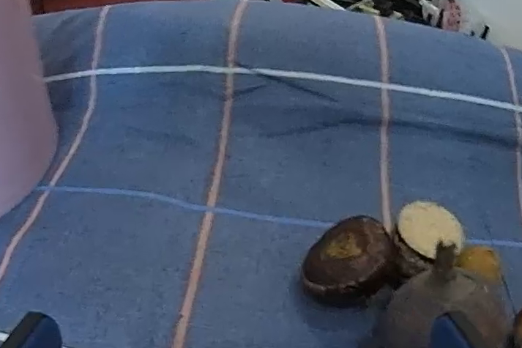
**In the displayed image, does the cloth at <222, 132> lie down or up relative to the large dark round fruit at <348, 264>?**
up

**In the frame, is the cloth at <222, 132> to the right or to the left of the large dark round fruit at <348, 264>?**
left

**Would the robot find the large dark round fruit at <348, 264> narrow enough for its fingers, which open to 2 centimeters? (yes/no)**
No.

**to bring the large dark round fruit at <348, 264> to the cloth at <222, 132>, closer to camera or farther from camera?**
farther

